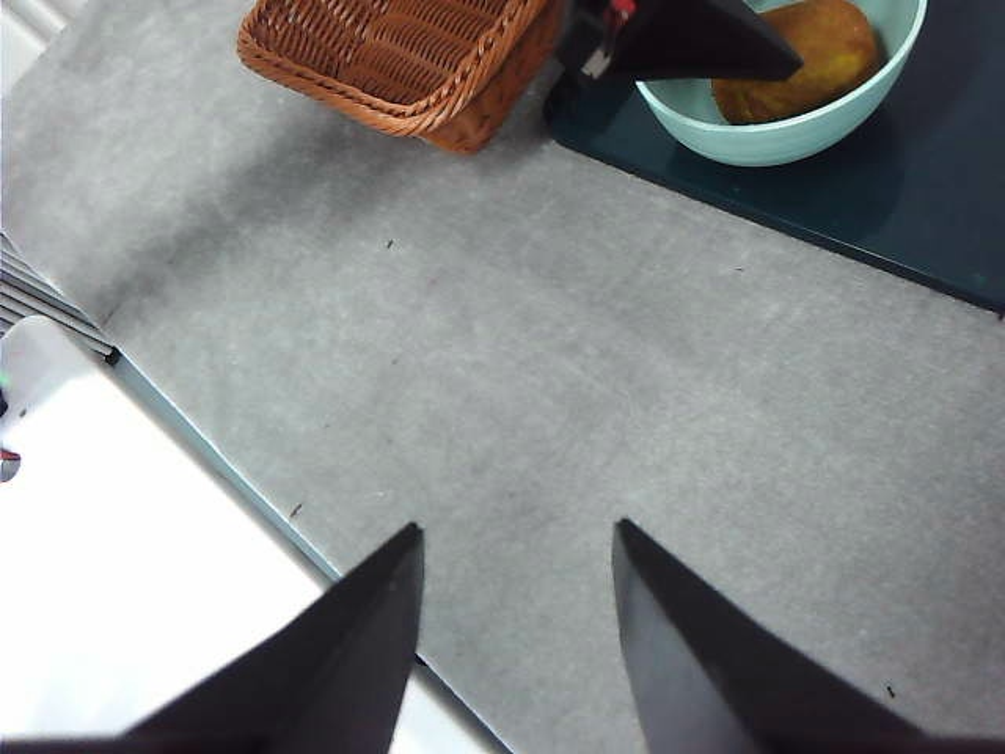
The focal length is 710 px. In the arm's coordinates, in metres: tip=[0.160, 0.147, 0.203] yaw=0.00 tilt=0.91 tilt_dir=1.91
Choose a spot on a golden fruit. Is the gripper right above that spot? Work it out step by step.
Golden fruit: at (834, 47)
Where the gripper would land: (699, 652)
Gap right in the picture ≈ 0.089 m
Gap up in the picture ≈ 0.227 m
Picture right, in the arm's axes = (cos(yaw), sin(yaw)) = (cos(0.00), sin(0.00)) = (1.000, 0.000)
Picture up, in the arm's axes = (-sin(yaw), cos(yaw)) = (0.000, 1.000)
Move = gap right · picture right + gap up · picture up = 0.089 · (1.000, 0.000) + 0.227 · (0.000, 1.000) = (0.089, 0.227) m
Target = tip + move = (0.160, 0.147) + (0.089, 0.227) = (0.249, 0.374) m
Length of the move = √(0.089² + 0.227²) = 0.244 m
Lined up (within 0.02 m)? 0.244 ≥ 0.02, so no
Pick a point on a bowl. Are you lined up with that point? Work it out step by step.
Bowl: at (785, 134)
Where the gripper would land: (699, 652)
Gap right in the picture ≈ 0.063 m
Gap up in the picture ≈ 0.187 m
Picture right, in the arm's axes = (cos(yaw), sin(yaw)) = (cos(0.00), sin(0.00)) = (1.000, 0.000)
Picture up, in the arm's axes = (-sin(yaw), cos(yaw)) = (0.000, 1.000)
Move = gap right · picture right + gap up · picture up = 0.063 · (1.000, 0.000) + 0.187 · (0.000, 1.000) = (0.063, 0.187) m
Target = tip + move = (0.160, 0.147) + (0.063, 0.187) = (0.223, 0.334) m
Length of the move = √(0.063² + 0.187²) = 0.197 m
Lined up (within 0.02 m)? 0.197 ≥ 0.02, so no
